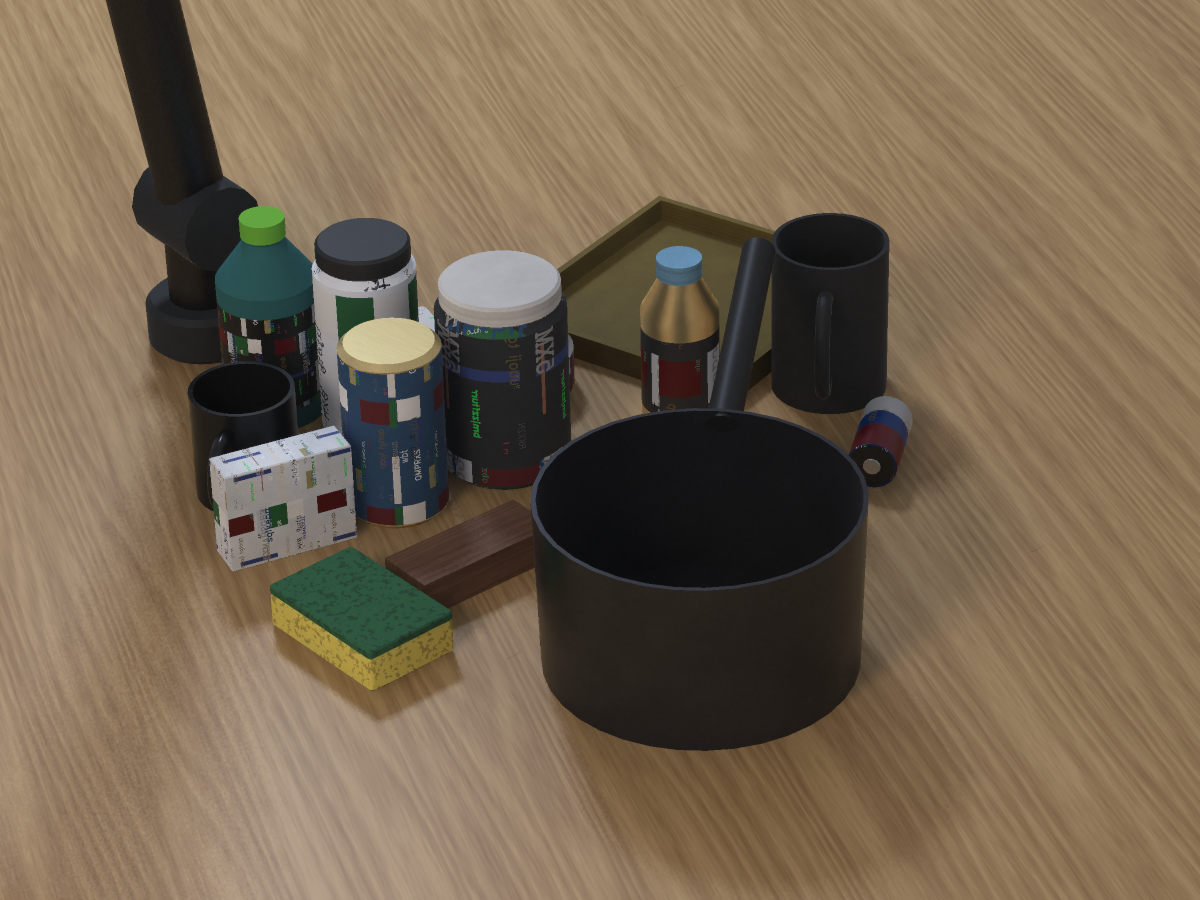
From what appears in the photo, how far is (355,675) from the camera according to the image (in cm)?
235.0

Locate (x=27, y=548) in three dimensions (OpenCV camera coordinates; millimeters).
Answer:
(-364, 63, 2487)

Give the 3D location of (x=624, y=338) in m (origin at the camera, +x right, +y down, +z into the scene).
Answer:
(0.017, -0.077, 2.689)

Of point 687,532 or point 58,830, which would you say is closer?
point 58,830

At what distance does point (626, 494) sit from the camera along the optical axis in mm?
2409

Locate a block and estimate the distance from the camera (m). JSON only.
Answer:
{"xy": [469, 555], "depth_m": 2.424}

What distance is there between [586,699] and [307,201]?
692 millimetres

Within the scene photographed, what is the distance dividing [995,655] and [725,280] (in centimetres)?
48.5

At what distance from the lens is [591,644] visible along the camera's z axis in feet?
7.465

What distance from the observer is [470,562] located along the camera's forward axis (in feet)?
7.931

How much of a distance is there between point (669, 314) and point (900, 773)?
40.9 cm

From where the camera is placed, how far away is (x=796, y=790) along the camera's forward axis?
2253mm

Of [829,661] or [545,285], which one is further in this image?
[545,285]

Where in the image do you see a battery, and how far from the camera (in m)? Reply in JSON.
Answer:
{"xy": [881, 439], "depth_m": 2.515}

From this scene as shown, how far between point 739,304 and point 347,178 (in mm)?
530

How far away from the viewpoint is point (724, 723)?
2.277 metres

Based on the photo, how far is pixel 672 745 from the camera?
228.8 centimetres

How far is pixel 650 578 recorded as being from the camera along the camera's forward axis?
7.989 feet

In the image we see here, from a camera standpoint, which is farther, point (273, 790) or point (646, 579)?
point (646, 579)
